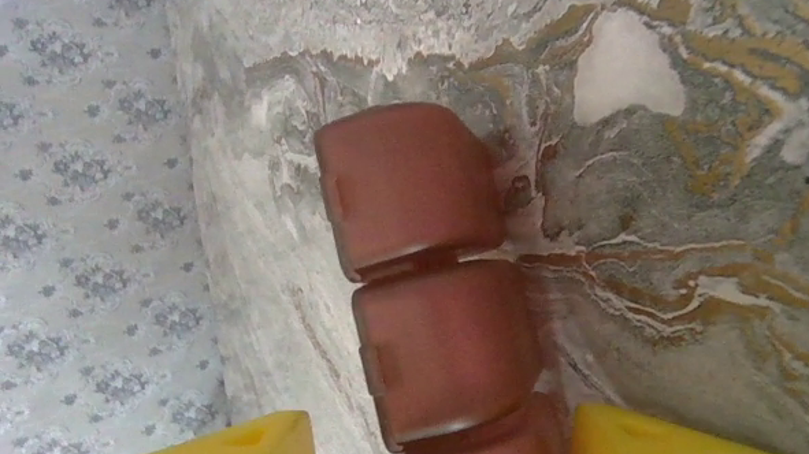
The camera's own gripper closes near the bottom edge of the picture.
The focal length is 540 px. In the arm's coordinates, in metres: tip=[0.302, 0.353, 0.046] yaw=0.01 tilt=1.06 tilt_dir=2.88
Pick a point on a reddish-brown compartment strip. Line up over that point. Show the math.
Reddish-brown compartment strip: pixel (429, 339)
Spot straight below the gripper: (443, 433)
Gap right in the image ≈ -0.001 m
Gap up in the image ≈ 0.018 m
Image right, in the arm's axes = (cos(yaw), sin(yaw)) = (cos(0.01), sin(0.01)) = (1.000, 0.010)
Image up, in the arm's axes = (-sin(yaw), cos(yaw)) = (-0.010, 1.000)
Move = gap right × image right + gap up × image up = -0.001 × (1.000, 0.010) + 0.018 × (-0.010, 1.000) = (-0.001, 0.018) m
New position = tip + move = (0.302, 0.353) + (-0.001, 0.018) = (0.301, 0.371) m
Distance to move = √((-0.001)² + 0.018²) = 0.018 m
Lined up before moving (within 0.02 m)? 0.018 < 0.02, so yes
